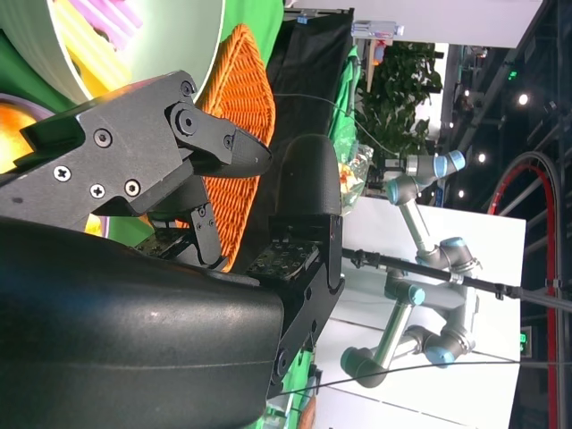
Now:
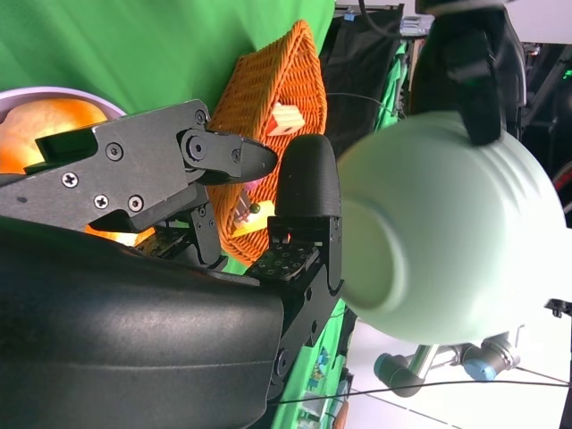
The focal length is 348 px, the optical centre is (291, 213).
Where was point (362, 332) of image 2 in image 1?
[330, 329]
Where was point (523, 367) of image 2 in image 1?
[478, 351]
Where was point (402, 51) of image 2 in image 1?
[354, 53]
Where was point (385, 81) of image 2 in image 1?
[338, 83]
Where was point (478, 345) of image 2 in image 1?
[438, 333]
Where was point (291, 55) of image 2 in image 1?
[232, 59]
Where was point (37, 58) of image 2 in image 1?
out of view
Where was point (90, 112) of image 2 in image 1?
[19, 115]
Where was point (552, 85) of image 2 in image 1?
[499, 85]
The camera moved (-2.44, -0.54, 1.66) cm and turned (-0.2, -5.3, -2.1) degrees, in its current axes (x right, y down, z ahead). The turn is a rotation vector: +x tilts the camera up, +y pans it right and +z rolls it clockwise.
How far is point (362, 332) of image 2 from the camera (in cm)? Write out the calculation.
Match in image 1: (330, 329)
Lens distortion: small
With the camera's turn undone = (330, 329) rotated by (0.2, 5.3, 2.1) degrees = (359, 331)
Disparity in x = 359 − 362 = -3 px, too small to triangulate
Estimated depth ≈ 185.6 cm
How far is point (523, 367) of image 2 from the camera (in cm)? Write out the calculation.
Match in image 1: (478, 351)
Lens distortion: small
With the camera's turn undone = (478, 351) rotated by (0.2, 5.3, 2.1) degrees = (516, 365)
Disparity in x = 516 − 523 = -7 px, too small to triangulate
Estimated depth ≈ 160.7 cm
